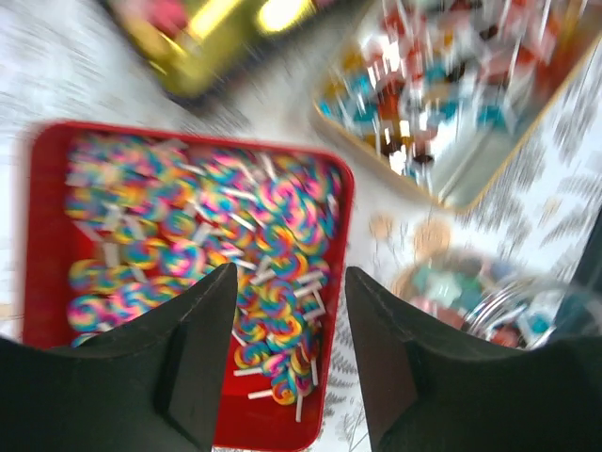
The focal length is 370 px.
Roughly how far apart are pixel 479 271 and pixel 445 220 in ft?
0.141

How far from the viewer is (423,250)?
0.271 m

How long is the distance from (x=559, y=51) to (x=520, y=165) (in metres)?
0.074

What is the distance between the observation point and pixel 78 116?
0.249m

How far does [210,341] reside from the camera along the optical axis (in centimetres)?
10.8

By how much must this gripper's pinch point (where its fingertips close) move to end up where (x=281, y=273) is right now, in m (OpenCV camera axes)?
(-0.007, 0.012, 0.106)

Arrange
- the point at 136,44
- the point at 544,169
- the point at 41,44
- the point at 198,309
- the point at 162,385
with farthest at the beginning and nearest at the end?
the point at 544,169, the point at 41,44, the point at 136,44, the point at 198,309, the point at 162,385

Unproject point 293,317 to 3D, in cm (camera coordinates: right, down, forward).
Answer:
(0.0, 6.2, 25.9)

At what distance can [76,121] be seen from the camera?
24.9cm

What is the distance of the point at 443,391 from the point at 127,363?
48 mm

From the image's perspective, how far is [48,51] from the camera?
24.3 cm

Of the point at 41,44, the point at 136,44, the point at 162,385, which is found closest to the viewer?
the point at 162,385

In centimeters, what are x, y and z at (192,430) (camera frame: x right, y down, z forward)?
(-2.5, 5.0, 9.0)

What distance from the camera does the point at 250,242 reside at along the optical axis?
0.831 feet

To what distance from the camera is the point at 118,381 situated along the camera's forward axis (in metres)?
0.052

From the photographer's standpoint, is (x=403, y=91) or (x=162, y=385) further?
(x=403, y=91)

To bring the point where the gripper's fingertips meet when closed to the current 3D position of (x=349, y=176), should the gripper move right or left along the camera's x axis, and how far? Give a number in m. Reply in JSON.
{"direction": "right", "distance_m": 0.037}

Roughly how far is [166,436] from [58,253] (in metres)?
0.212

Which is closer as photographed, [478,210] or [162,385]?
[162,385]

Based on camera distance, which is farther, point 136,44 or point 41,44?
point 41,44

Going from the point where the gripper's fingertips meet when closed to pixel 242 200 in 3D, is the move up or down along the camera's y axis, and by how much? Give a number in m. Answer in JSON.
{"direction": "up", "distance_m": 0.038}

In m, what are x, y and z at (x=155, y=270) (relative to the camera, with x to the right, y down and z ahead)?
(-0.095, 0.028, 0.254)

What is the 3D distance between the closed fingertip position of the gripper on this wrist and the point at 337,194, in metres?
0.111

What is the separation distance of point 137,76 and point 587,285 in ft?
1.175

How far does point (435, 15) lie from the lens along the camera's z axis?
24.5 cm

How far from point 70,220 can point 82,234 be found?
0.012 metres

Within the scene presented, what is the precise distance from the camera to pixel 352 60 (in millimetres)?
247
